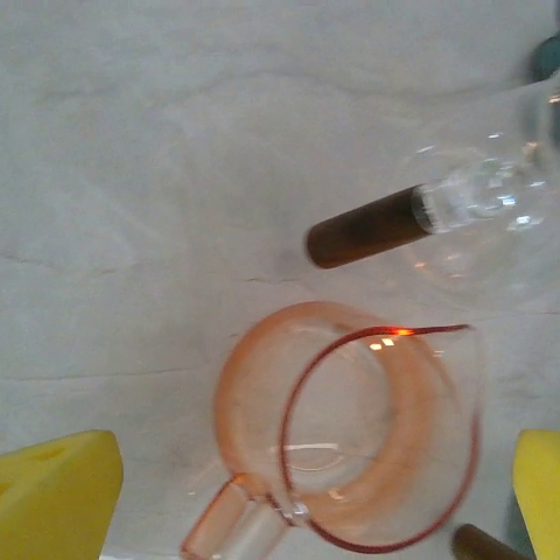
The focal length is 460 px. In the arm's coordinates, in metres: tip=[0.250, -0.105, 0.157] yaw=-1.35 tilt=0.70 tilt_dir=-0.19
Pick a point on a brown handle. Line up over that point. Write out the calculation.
Brown handle: at (369, 228)
Where the gripper would land: (224, 402)
Gap right in the image: about 0.047 m
Gap up in the image: about 0.072 m
Image right, in the arm's axes = (cos(yaw), sin(yaw)) = (cos(-1.35), sin(-1.35)) = (0.219, -0.976)
Image up, in the arm's axes = (-sin(yaw), cos(yaw)) = (0.976, 0.219)
Move = gap right * image right + gap up * image up = 0.047 * (0.219, -0.976) + 0.072 * (0.976, 0.219) = (0.081, -0.030) m
Goal = tip + move = (0.250, -0.105) + (0.081, -0.030) = (0.331, -0.135) m
Distance to move = sqrt(0.081^2 + (-0.030)^2) = 0.086 m
Already lined up (within 0.02 m)? 0.086 >= 0.02, so no
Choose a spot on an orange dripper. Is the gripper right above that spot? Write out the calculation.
Orange dripper: at (349, 432)
Where the gripper would land: (224, 402)
Gap right in the image: about 0.066 m
Gap up in the image: about -0.017 m
Image right, in the arm's axes = (cos(yaw), sin(yaw)) = (cos(-1.35), sin(-1.35)) = (0.219, -0.976)
Image up, in the arm's axes = (-sin(yaw), cos(yaw)) = (0.976, 0.219)
Move = gap right * image right + gap up * image up = 0.066 * (0.219, -0.976) + (-0.017) * (0.976, 0.219) = (-0.002, -0.068) m
Goal = tip + move = (0.250, -0.105) + (-0.002, -0.068) = (0.248, -0.173) m
Distance to move = sqrt((-0.002)^2 + (-0.068)^2) = 0.068 m
Lined up (within 0.02 m)? 0.068 >= 0.02, so no
